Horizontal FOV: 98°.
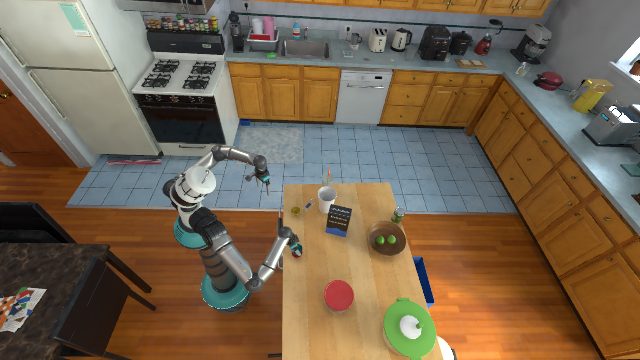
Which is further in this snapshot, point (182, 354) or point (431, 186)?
point (431, 186)

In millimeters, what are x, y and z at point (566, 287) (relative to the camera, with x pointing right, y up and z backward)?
(2127, -927, -2416)

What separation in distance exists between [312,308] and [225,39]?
9.559 feet

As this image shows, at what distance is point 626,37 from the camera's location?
8.353 feet

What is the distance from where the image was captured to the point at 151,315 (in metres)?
2.221

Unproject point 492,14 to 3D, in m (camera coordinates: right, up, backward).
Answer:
(1.873, 1.797, -3.041)

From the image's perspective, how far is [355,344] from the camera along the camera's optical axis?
1.380 m

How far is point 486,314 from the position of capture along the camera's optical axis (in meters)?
2.380

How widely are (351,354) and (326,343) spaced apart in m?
0.129

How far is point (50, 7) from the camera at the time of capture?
2.031 meters

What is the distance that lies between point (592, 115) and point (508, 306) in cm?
203.5

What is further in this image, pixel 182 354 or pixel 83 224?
pixel 83 224

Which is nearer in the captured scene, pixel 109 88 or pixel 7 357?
pixel 7 357

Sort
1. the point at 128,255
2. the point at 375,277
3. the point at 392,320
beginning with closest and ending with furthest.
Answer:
1. the point at 392,320
2. the point at 375,277
3. the point at 128,255

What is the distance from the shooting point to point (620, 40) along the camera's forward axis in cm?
259.4

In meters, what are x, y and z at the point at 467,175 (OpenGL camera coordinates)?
(1.805, 0.055, -3.427)

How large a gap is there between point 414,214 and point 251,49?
8.465ft

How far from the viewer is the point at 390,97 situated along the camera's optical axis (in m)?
3.484

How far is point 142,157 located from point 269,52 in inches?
75.83

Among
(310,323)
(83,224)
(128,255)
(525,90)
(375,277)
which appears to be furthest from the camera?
(525,90)

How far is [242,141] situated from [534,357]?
3.539 metres

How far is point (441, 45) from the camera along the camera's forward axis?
3.101 m

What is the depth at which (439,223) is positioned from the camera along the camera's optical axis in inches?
116.17
